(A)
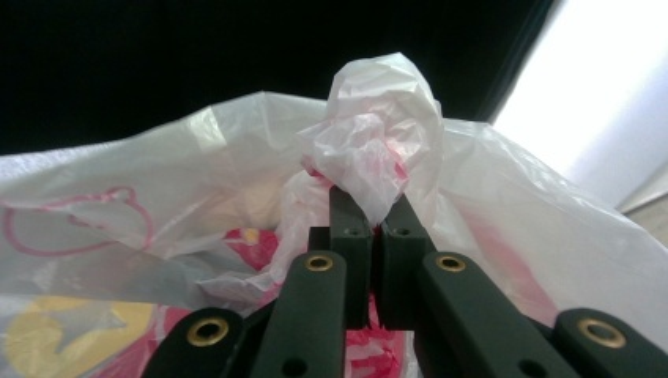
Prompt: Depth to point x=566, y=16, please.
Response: approximately 1.37 metres

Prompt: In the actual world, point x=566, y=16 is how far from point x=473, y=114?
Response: approximately 0.53 metres

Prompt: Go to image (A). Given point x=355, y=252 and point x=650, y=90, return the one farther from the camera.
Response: point x=650, y=90

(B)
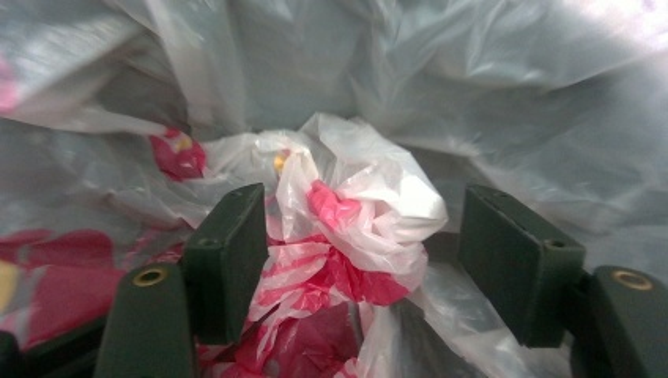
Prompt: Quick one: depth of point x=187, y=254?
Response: approximately 0.07 metres

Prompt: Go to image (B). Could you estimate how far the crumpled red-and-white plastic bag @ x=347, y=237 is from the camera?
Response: approximately 0.11 metres

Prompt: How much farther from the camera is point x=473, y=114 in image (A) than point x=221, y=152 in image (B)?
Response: 1.26 metres

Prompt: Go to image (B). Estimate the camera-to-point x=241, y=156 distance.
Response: approximately 0.15 metres

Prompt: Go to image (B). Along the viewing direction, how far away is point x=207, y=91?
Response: approximately 0.13 metres

